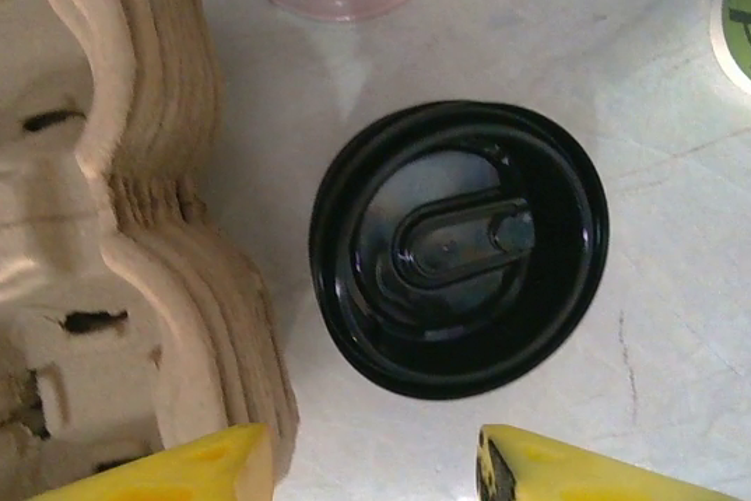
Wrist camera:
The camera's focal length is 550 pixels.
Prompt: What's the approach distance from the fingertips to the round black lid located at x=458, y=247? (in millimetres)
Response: around 90 millimetres

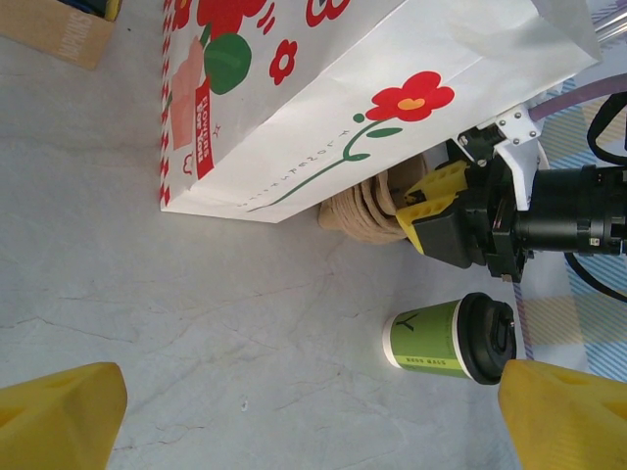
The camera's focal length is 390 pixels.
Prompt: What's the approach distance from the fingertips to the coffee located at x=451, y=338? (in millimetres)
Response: around 216 millimetres

